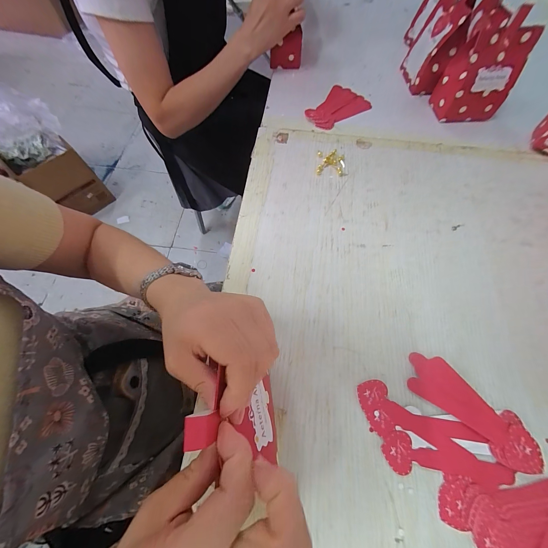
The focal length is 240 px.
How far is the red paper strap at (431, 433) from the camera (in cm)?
24.5
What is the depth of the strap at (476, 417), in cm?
25.1
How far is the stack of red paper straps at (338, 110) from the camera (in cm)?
45.6
